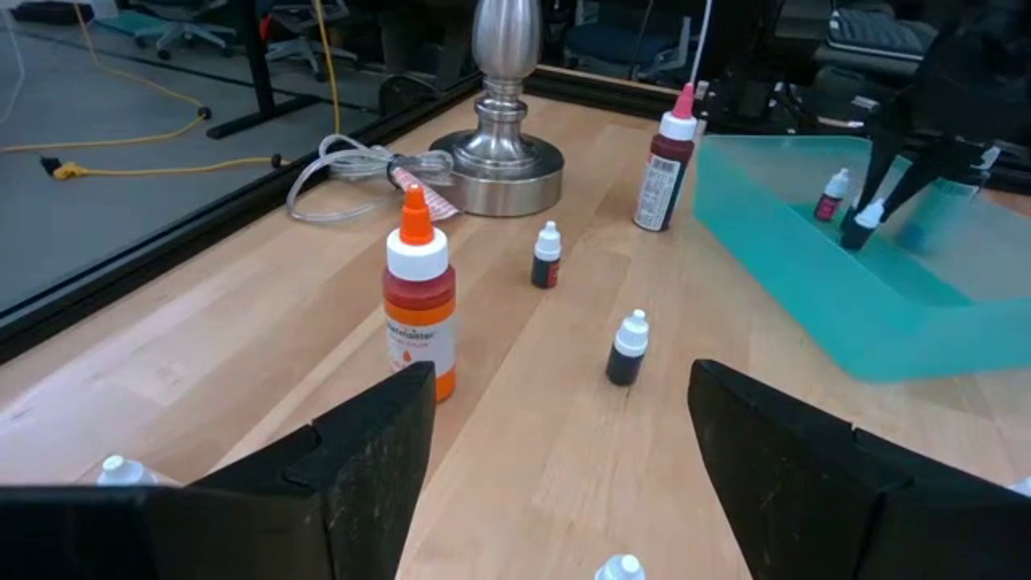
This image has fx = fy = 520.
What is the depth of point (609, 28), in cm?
267.4
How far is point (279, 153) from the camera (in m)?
2.646
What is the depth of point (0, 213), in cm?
199.6
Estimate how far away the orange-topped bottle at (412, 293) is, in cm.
24.2
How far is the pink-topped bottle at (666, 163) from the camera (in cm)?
41.3
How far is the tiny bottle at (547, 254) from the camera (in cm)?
38.0
